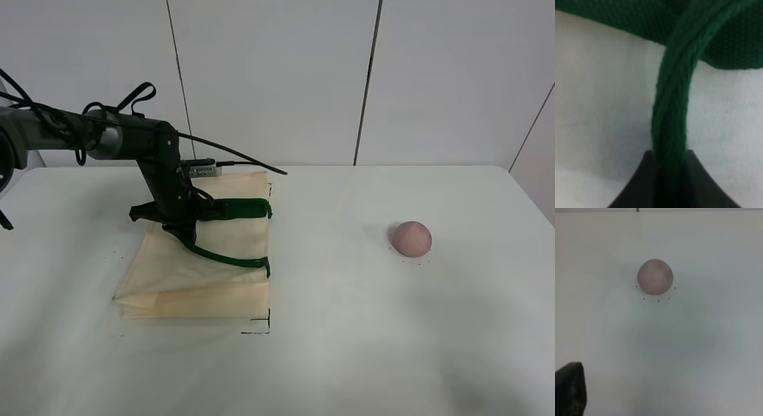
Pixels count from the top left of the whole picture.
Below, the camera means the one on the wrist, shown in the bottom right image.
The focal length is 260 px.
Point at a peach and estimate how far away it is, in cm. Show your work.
Location: (655, 276)
Endpoints: (642, 290), (667, 264)
Size in pixels = sqrt((667 - 642)^2 + (290 - 264)^2) = 36 px
Real size ≈ 6.6 cm
Depth = focal length * real size / size in pixels = 260 * 6.6 / 36 = 47.7 cm
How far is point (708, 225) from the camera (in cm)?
65.8
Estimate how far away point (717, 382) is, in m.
0.387
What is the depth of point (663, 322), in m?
0.464
